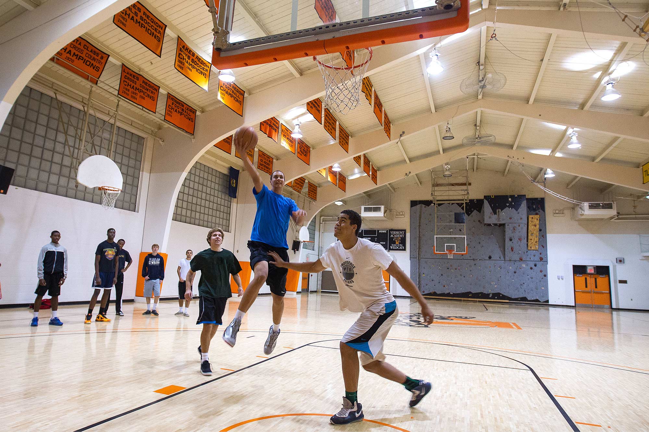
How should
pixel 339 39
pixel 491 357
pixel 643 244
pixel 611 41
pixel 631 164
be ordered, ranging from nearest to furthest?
pixel 339 39 → pixel 491 357 → pixel 611 41 → pixel 631 164 → pixel 643 244

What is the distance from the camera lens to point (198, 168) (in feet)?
44.7

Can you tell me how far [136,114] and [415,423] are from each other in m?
11.4

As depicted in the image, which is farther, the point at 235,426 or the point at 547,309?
the point at 547,309

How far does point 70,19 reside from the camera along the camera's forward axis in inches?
225

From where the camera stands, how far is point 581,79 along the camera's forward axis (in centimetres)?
1006

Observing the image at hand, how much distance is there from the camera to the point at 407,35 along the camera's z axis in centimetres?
346

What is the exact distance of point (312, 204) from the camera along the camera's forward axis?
19.2 meters

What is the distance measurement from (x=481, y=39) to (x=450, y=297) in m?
13.8

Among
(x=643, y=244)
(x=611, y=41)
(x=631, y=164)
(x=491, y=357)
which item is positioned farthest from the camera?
(x=643, y=244)

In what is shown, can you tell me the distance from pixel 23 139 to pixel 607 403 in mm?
10786

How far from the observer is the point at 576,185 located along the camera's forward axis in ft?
60.6

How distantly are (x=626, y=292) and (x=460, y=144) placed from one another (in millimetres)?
10315

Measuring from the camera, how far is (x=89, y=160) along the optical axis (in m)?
7.50

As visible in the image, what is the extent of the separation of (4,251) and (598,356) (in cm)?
1097

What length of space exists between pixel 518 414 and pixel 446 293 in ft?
59.6

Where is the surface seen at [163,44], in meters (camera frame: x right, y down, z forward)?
(-3.50, -3.73, 8.12)

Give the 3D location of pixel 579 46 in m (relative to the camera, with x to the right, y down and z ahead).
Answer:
(6.01, -4.00, 8.83)

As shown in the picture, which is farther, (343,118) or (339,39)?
(343,118)

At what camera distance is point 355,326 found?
2615 mm

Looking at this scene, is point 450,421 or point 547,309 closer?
point 450,421

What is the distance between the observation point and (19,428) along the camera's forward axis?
209 centimetres

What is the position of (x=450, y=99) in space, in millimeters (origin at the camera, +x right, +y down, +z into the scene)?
(4287, -3940, 12695)
